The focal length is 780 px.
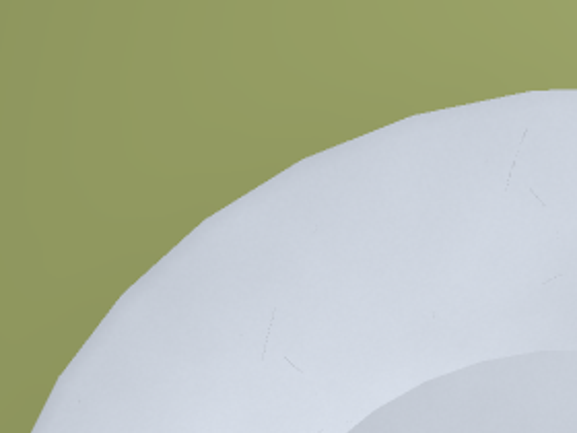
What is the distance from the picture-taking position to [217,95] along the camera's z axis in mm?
153

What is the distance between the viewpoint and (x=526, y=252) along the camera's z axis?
0.139m

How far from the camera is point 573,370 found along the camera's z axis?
0.485ft

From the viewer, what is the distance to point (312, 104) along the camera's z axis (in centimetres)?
15.1

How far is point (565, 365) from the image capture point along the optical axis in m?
0.148

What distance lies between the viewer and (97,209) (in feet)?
0.522

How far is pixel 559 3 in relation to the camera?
142 millimetres

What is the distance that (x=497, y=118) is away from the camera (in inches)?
5.10
